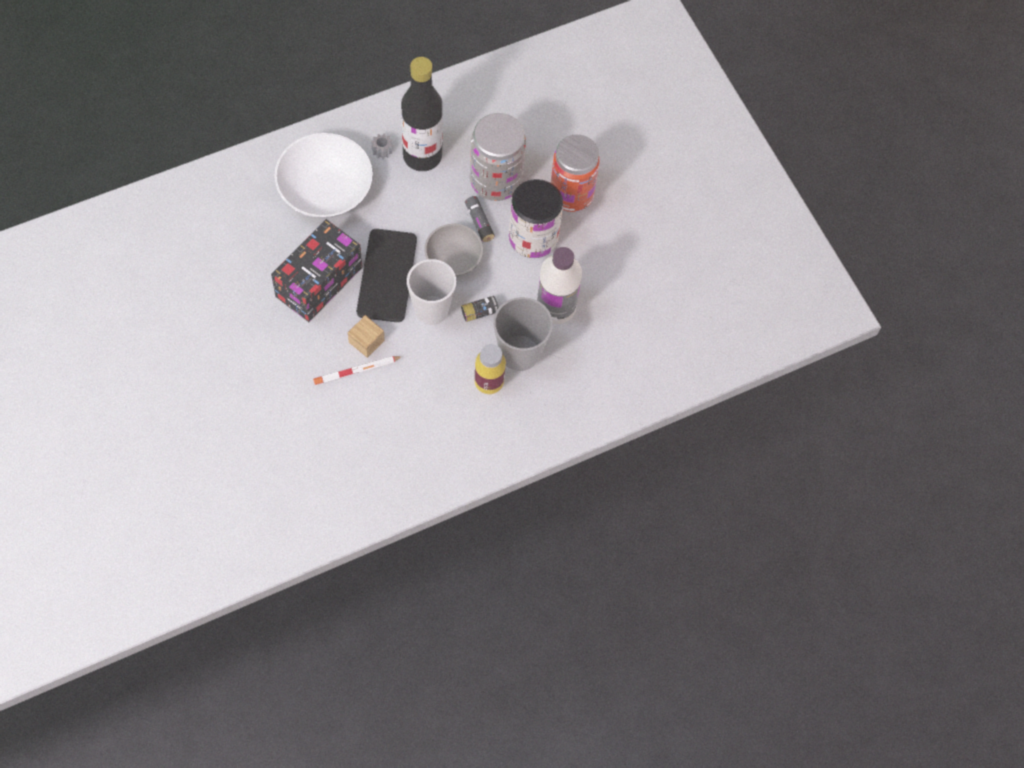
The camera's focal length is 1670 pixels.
Judging by the image, how wide do you think the phone at (386, 275) is (m)? Leave out the unit. Answer: 0.06
How about the bowl at (455, 247), does it exceed 0.2m across? Answer: no
How much distance lies between the phone at (386, 275) and the bowl at (455, 247), point to point (m)? Leave out the unit. Answer: 0.11
